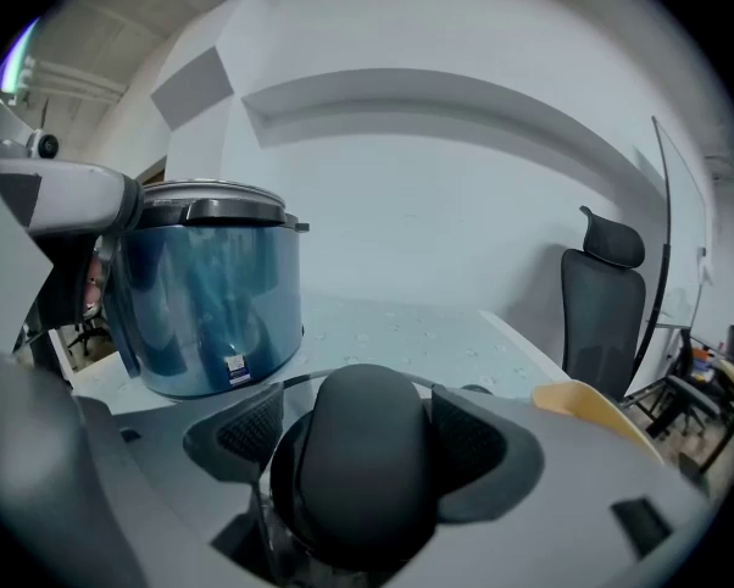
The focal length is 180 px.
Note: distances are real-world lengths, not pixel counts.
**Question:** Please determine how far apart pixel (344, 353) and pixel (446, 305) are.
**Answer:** 46.6cm

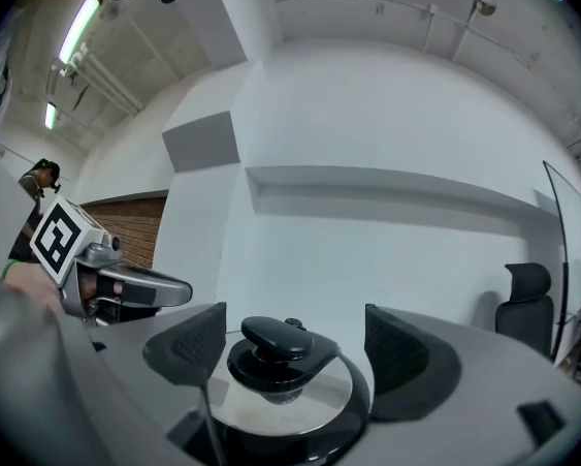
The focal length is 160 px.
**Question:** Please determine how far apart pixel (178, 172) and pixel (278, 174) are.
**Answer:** 50.9cm

